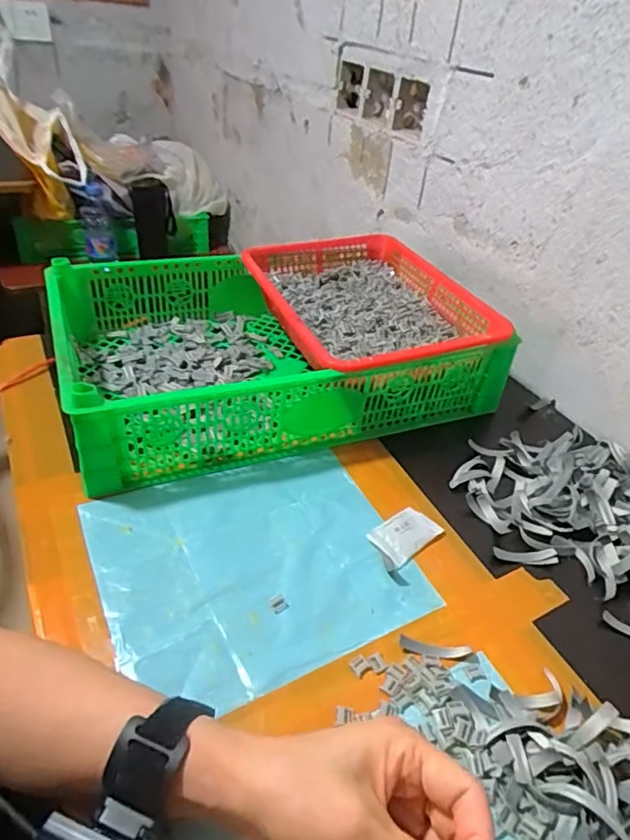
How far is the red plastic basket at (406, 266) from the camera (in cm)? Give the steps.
Opposite edges: (241, 254), (514, 332)
True size ≈ 34.8 cm
Apparent size = √((514 − 241)² + (332 − 254)²) = 284 px
Focal length ≈ 550 px
Distance from the camera = focal length × true size / apparent size = 550 × 34.8 / 284 = 67.4 cm
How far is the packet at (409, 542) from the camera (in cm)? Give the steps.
Opposite edges: (386, 568), (440, 526)
True size ≈ 6.2 cm
Apparent size = √((440 − 386)² + (568 − 526)²) = 68 px
Distance from the camera = focal length × true size / apparent size = 550 × 6.2 / 68 = 50.1 cm
